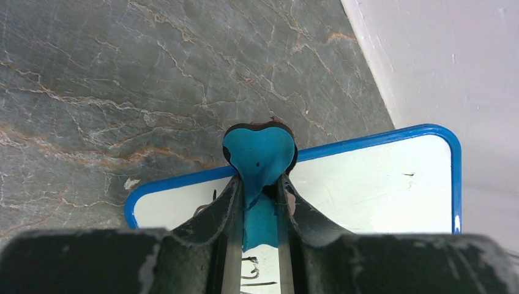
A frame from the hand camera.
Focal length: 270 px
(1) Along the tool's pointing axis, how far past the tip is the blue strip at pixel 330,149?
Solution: 1.8 cm forward.
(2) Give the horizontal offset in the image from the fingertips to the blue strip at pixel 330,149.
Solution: Roughly 4.2 cm to the right.
